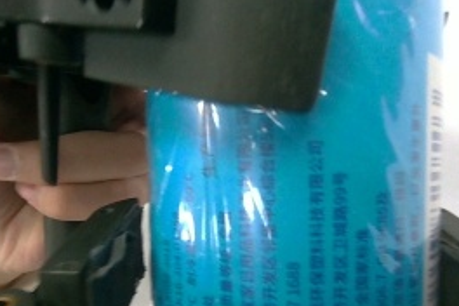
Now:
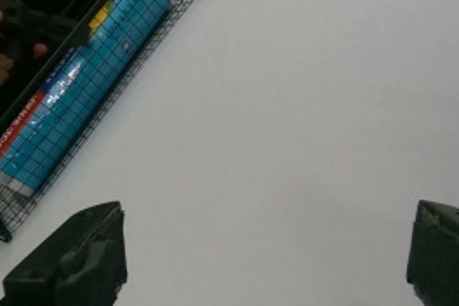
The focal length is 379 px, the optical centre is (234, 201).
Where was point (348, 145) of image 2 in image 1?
out of view
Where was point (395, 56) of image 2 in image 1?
out of view
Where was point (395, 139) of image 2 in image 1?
out of view
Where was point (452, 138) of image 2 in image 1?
out of view
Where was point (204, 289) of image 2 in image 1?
out of view
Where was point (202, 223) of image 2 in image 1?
out of view
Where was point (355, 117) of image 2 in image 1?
out of view
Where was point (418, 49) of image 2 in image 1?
out of view
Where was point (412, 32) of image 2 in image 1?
out of view
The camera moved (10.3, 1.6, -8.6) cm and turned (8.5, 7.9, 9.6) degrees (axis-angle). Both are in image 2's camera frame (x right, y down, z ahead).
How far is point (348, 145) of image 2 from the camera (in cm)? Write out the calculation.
Match in image 1: out of view, so can't triangulate
Depth ≈ 21.5 cm
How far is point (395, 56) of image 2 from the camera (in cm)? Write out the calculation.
Match in image 1: out of view, so can't triangulate
Depth ≈ 22.9 cm
